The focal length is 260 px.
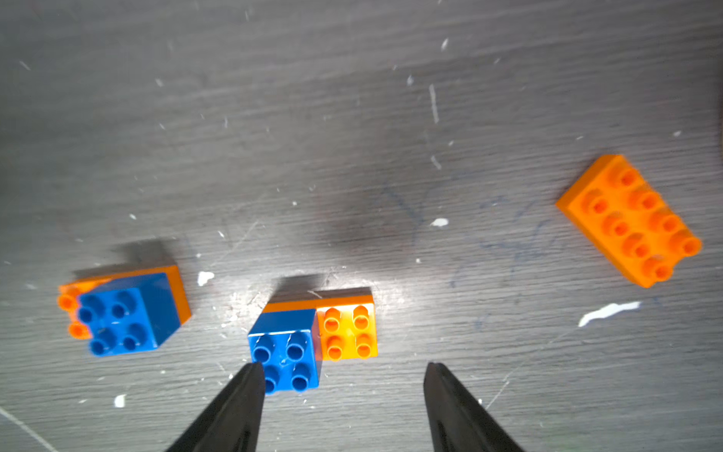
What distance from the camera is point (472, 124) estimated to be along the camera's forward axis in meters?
0.127

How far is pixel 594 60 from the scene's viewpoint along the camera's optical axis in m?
0.121

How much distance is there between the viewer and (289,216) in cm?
13.7

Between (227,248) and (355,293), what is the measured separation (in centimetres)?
7.5

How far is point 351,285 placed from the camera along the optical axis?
14.4 centimetres

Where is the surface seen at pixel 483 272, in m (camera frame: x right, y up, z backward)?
(0.066, -0.024, -0.142)

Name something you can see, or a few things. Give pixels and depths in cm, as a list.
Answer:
- loose orange brick (630, 221): 12.7 cm

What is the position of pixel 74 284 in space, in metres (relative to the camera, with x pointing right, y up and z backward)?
(-0.158, -0.030, -0.135)

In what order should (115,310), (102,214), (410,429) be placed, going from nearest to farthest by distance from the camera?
(115,310), (102,214), (410,429)

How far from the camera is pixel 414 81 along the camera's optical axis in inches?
4.85

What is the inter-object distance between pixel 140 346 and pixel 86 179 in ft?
0.296

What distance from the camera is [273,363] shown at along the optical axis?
0.384 ft

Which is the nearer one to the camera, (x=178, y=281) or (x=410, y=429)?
(x=178, y=281)

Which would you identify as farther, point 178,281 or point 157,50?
point 178,281

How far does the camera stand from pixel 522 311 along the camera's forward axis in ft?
0.481

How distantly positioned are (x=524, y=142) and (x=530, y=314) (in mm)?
87

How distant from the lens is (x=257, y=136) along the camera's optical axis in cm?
12.9

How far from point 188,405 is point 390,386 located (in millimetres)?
132
